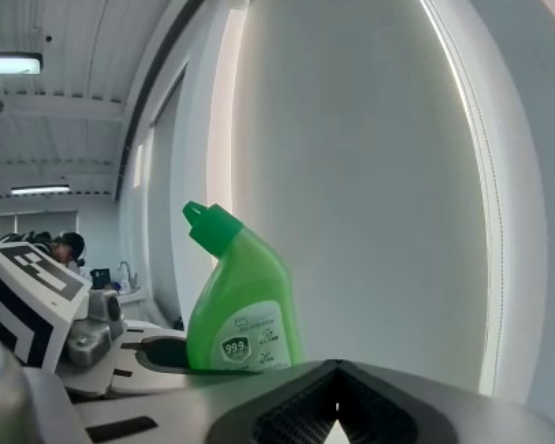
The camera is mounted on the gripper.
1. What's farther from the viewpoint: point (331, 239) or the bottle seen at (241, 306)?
Of the pair point (331, 239) and the bottle seen at (241, 306), the one farther out is point (331, 239).
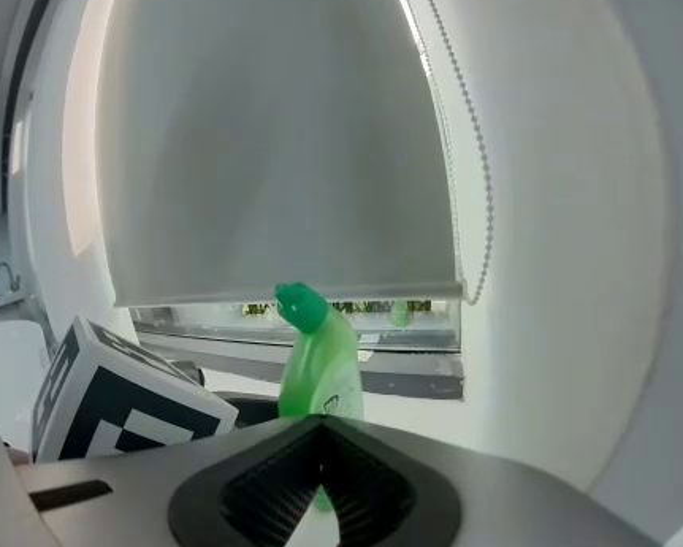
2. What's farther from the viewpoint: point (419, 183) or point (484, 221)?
Of the pair point (419, 183) and point (484, 221), the one farther out is point (419, 183).
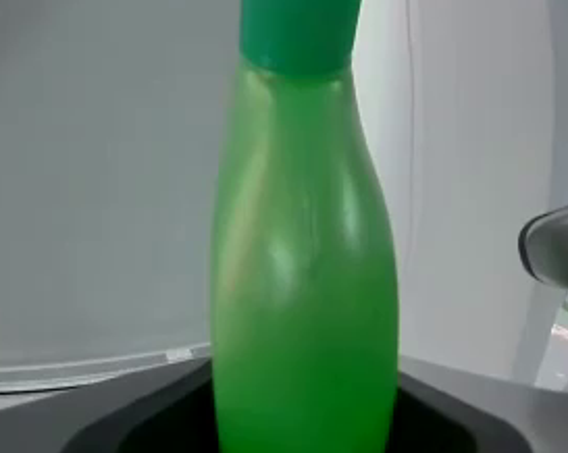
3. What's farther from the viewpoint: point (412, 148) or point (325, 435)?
Of the pair point (412, 148) and point (325, 435), the one farther out is point (412, 148).
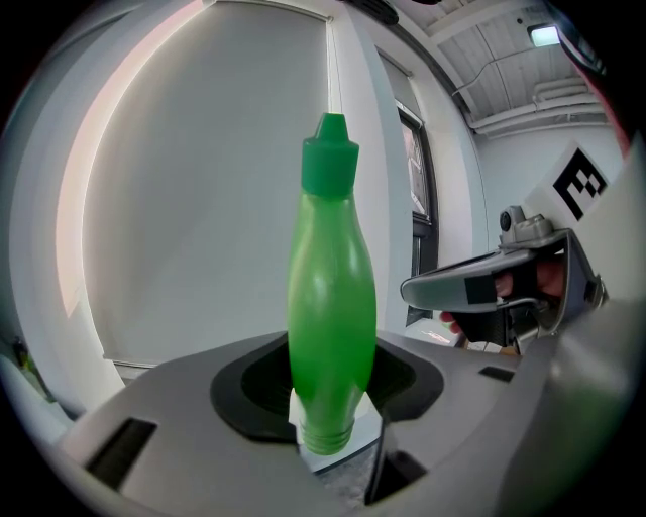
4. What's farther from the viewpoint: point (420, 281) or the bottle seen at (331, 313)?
Of the pair point (420, 281) and the bottle seen at (331, 313), the one farther out is point (420, 281).
